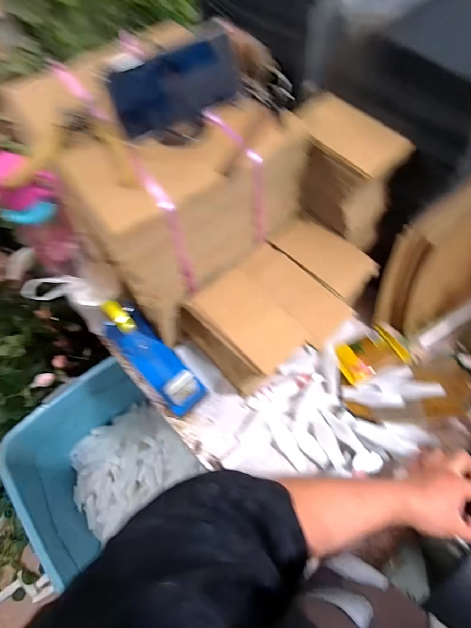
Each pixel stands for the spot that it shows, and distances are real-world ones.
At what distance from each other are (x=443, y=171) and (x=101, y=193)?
0.412 m

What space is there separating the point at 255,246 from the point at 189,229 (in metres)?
0.150

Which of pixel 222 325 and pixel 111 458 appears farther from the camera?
pixel 111 458

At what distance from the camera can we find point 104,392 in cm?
128.5

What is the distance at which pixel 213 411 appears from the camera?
586 millimetres

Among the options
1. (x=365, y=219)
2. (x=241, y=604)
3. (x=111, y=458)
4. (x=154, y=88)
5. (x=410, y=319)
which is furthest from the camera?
(x=111, y=458)

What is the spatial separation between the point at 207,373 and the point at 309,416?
0.183 m

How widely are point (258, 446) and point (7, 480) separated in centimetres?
94.8

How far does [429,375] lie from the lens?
0.588 metres

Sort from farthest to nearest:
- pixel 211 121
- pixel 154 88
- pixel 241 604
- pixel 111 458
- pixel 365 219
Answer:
pixel 111 458
pixel 365 219
pixel 211 121
pixel 154 88
pixel 241 604

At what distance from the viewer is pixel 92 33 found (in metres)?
0.953

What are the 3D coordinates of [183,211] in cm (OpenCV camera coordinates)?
(-5.9, -11.7, 40.4)

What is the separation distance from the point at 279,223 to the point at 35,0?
3.561 feet

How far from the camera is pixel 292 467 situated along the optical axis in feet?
1.776

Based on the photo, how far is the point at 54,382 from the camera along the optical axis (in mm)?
1232

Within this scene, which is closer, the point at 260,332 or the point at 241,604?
the point at 241,604

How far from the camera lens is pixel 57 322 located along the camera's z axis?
1.299 metres

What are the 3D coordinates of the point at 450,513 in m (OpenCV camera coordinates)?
(0.240, 0.223, 0.398)

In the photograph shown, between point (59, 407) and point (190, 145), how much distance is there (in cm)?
102.7

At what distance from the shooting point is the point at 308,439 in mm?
542

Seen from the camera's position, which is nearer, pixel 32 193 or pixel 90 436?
pixel 32 193

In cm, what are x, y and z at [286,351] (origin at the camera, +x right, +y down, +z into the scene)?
(6.5, 4.7, 45.3)

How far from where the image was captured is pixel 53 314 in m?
1.277
